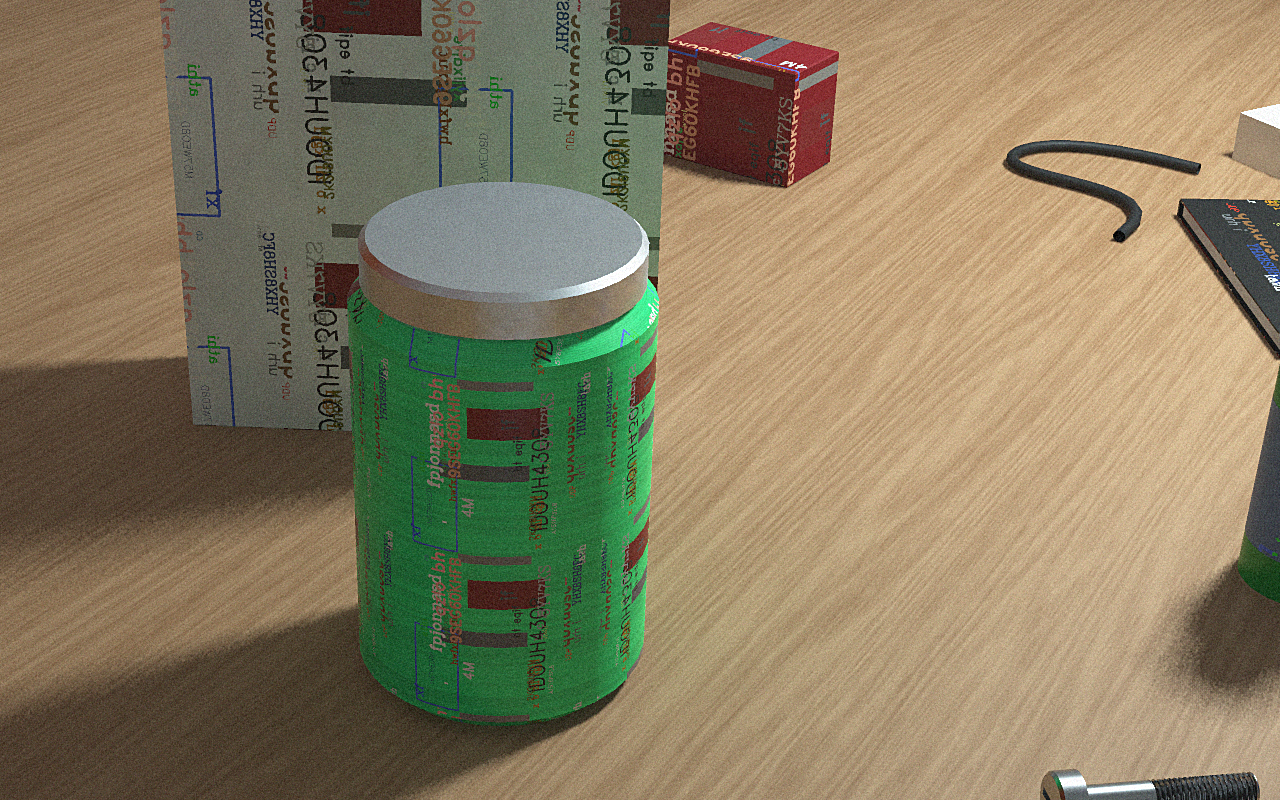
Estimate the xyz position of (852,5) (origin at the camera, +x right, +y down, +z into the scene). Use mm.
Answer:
(135, -250, 1261)

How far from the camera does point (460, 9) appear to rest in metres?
0.67

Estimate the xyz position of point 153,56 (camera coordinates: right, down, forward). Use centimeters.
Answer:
(-27.5, -19.4, 112.5)

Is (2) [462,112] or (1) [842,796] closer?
(1) [842,796]

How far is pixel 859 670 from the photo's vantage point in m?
0.63

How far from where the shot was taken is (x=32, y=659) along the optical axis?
0.62 metres

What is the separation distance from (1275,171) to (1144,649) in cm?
45.5

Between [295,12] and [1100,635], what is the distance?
34.0 cm

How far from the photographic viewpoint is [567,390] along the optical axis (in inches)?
21.34

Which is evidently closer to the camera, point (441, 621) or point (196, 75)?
point (441, 621)

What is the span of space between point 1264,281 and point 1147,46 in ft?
1.20

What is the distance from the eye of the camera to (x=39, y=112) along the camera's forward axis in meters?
1.04

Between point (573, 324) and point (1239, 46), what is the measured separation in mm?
802

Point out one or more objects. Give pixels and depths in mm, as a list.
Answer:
- box (750, 103): 977 mm

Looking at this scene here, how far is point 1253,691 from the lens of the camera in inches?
24.68

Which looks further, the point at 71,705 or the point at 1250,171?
the point at 1250,171

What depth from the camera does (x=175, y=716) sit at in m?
0.60

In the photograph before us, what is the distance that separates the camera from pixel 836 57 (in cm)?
98.8
